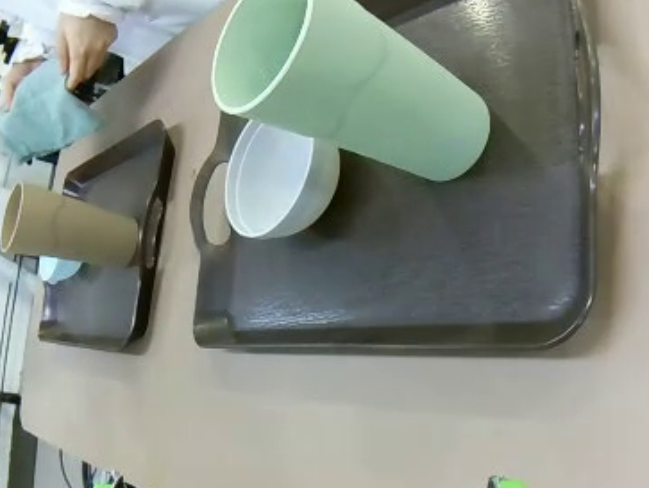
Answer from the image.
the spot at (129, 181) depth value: 83 cm
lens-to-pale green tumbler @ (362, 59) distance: 32 cm
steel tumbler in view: no
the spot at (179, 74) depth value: 80 cm
